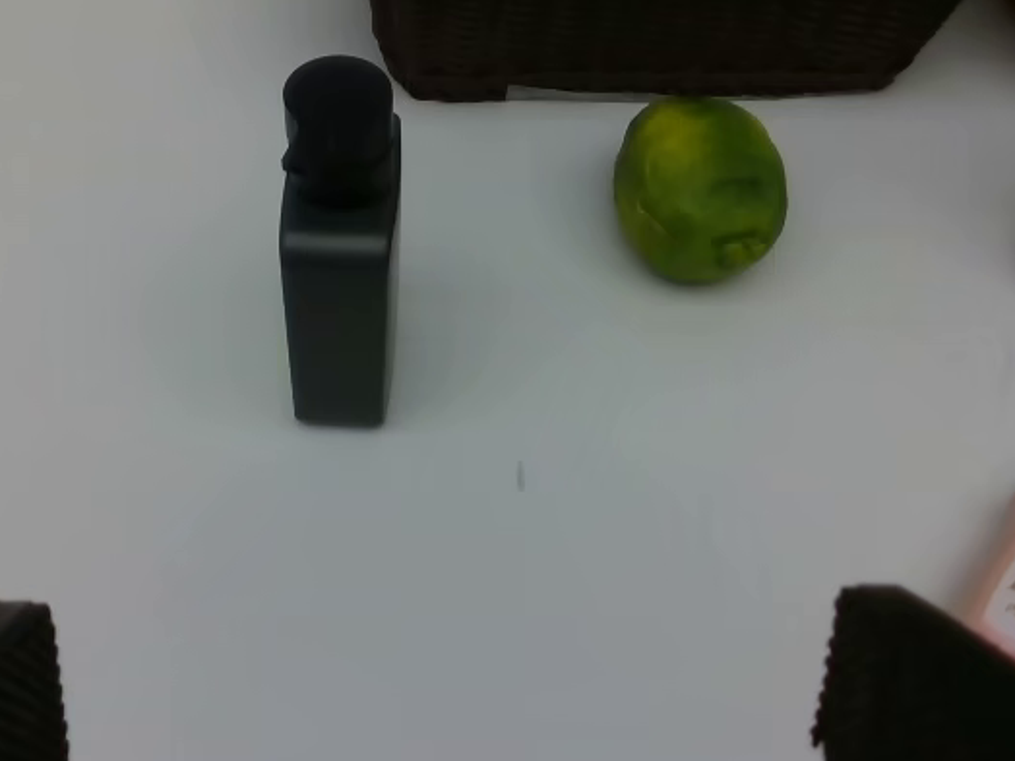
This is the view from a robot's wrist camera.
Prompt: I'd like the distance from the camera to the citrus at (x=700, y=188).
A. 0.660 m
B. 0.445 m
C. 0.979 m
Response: B

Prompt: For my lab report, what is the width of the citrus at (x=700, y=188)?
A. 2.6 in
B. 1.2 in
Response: A

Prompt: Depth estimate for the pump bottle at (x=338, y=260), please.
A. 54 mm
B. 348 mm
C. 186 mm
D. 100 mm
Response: B

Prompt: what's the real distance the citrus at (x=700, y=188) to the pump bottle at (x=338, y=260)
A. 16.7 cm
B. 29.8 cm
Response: A

